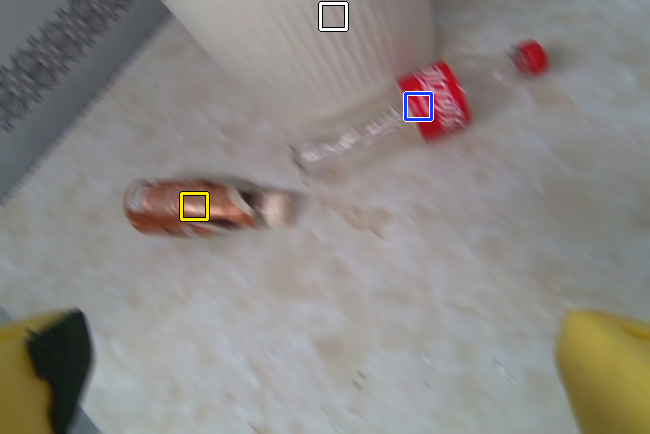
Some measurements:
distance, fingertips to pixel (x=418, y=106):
34.0 cm
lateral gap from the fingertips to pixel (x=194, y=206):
11.9 cm to the left
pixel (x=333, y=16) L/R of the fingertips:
right
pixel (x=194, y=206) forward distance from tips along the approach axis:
31.7 cm
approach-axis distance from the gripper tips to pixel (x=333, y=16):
30.4 cm
